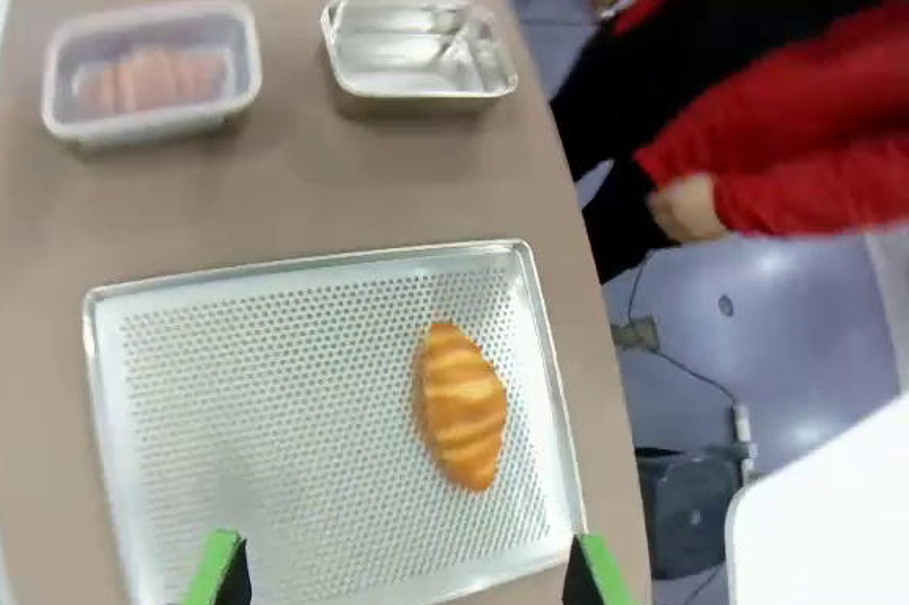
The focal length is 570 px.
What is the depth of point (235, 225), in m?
0.46
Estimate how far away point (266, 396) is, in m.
0.45
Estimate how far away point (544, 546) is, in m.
0.52
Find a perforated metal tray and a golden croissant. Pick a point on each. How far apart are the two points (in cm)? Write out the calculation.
Perforated metal tray: pixel (247, 437), depth ≈ 44.5 cm
Golden croissant: pixel (461, 403), depth ≈ 45.5 cm
Gap across the image ≈ 17.4 cm
Depth gap = 45.5 - 44.5 = 1.0 cm
Total distance = √(gap across the image² + depth gap²) = √(17.4² + 1.0²) = 17.4 cm
